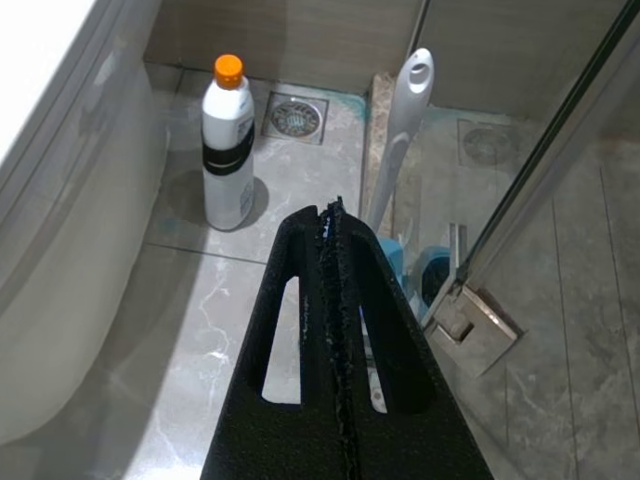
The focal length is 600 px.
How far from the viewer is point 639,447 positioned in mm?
713

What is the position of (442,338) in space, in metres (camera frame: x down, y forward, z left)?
(0.081, 0.501, -0.100)

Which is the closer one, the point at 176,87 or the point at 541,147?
the point at 541,147

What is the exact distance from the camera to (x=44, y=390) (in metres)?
0.64

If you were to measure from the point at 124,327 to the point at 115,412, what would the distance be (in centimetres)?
10.9

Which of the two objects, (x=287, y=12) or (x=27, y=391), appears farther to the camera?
(x=287, y=12)

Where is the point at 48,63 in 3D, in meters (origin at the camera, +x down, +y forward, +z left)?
(-0.122, 0.396, 0.186)

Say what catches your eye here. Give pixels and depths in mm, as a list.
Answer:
- cleaner [227, 146]: 698 mm
- floor drain [296, 117]: 967 mm

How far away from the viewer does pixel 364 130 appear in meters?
0.96

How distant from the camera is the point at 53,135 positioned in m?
0.40

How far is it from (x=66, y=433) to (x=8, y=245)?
1.216 feet

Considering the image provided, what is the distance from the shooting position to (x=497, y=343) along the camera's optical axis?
44.8 cm

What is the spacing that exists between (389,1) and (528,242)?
1.908ft

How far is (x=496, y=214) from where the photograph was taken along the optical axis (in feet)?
1.30

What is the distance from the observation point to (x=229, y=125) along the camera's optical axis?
0.68 metres

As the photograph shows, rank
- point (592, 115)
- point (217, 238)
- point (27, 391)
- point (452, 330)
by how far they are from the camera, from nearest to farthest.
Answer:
point (592, 115), point (452, 330), point (27, 391), point (217, 238)

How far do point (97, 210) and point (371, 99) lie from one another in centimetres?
48.5

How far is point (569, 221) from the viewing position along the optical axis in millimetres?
367
